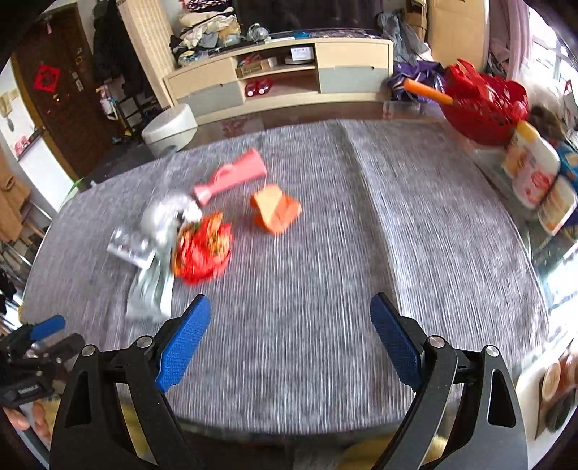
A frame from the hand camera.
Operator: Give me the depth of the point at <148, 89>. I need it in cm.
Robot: It's roughly 124.8cm from the lens.
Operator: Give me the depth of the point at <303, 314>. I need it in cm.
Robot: It's roughly 17.4cm from the lens.
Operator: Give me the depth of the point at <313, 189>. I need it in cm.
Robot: It's roughly 25.2cm from the lens.
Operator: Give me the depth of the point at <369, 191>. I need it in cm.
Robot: It's roughly 23.0cm from the lens.
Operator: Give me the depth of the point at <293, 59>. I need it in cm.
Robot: It's roughly 104.4cm from the lens.
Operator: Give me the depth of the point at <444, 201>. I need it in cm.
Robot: It's roughly 21.4cm from the lens.
